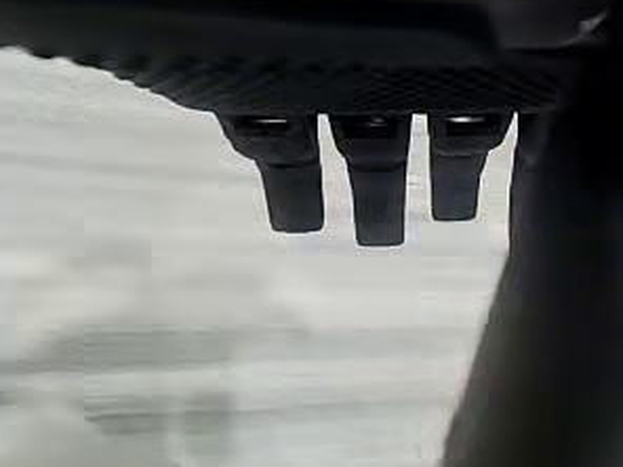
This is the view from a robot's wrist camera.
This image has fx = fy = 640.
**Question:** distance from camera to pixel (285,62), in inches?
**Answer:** Roughly 2.7 in.

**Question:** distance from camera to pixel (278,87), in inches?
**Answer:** Roughly 3.0 in.

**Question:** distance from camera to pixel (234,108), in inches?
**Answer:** Roughly 3.4 in.

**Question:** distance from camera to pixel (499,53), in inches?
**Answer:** Roughly 2.4 in.

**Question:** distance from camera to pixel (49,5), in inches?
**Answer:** Roughly 2.4 in.

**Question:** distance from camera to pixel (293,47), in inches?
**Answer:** Roughly 2.6 in.

